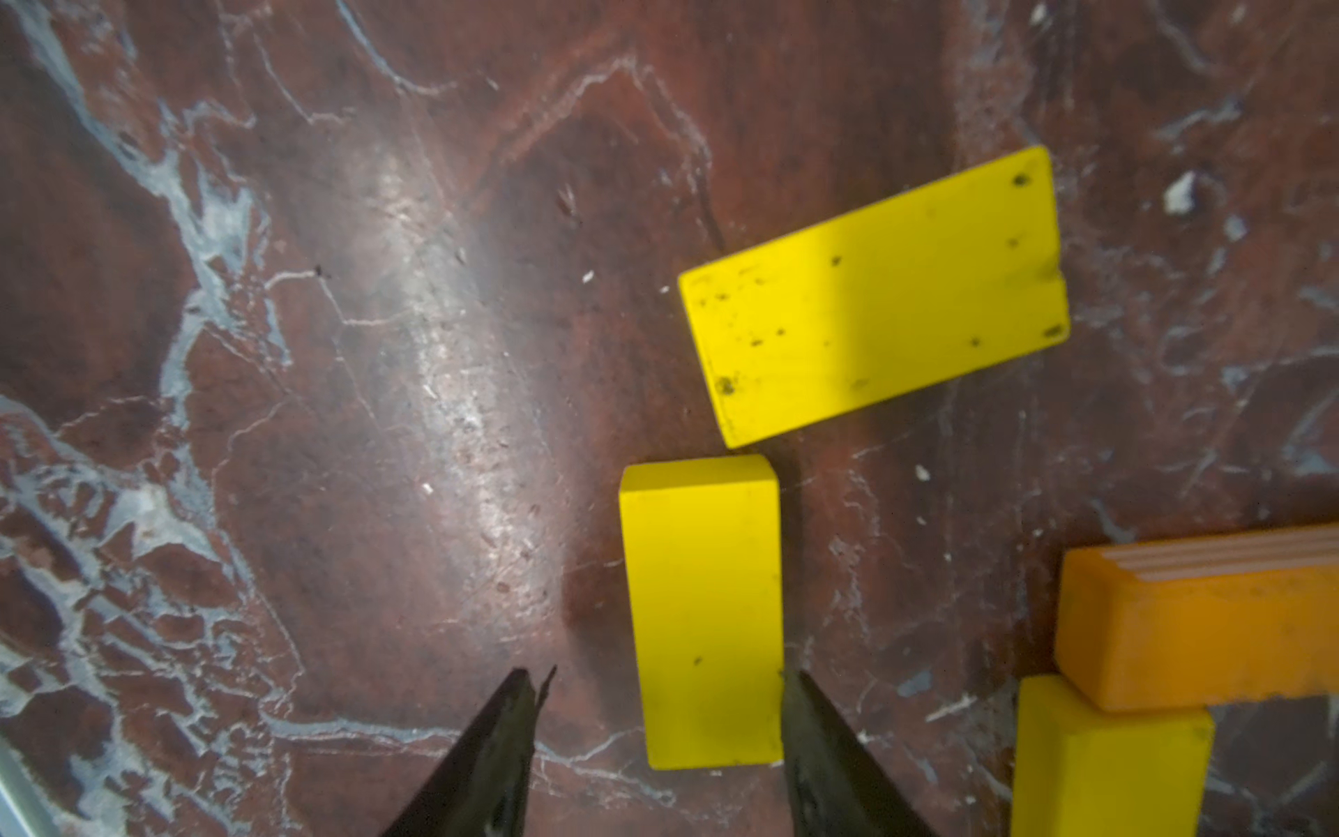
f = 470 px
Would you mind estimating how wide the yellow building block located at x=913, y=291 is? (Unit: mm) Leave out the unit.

30

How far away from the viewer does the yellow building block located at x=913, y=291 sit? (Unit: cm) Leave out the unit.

7.8

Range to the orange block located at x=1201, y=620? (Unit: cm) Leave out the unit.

9.2

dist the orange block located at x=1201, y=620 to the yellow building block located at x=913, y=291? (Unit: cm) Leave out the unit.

8.6

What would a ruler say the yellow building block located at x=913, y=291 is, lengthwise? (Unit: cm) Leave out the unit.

6.1

